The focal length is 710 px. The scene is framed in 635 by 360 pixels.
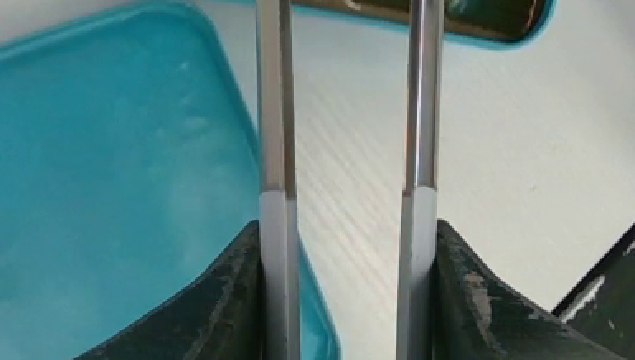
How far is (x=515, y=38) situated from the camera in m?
0.281

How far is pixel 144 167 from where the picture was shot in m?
0.301

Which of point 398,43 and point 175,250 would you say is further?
point 398,43

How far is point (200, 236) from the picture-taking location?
1.004 feet

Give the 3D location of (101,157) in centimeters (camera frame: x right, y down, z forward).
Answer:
(-8.8, -0.9, 29.7)

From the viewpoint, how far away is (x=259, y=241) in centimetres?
12.5

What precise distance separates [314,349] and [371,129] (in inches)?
3.98

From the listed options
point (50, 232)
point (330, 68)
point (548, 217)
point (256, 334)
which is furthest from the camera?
point (548, 217)

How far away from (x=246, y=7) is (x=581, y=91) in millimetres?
173

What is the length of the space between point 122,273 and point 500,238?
17.4 centimetres

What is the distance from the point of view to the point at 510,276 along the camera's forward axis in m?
0.343

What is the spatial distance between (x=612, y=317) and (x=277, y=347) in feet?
0.925

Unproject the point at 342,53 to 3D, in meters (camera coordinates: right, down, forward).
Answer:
(0.012, -0.058, 0.323)

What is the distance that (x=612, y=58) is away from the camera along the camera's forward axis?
35.7 centimetres

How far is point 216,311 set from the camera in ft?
0.319

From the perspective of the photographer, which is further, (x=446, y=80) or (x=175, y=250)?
(x=446, y=80)

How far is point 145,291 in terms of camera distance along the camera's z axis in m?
0.301

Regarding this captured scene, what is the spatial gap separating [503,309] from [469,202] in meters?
0.247

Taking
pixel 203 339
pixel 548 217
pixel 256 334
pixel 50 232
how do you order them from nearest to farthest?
pixel 203 339
pixel 256 334
pixel 50 232
pixel 548 217

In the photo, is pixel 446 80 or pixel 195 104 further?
pixel 446 80

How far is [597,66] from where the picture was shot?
13.99 inches

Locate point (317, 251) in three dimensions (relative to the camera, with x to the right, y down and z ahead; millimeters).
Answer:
(0, 32, 320)

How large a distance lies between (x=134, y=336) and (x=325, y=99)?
0.790 ft
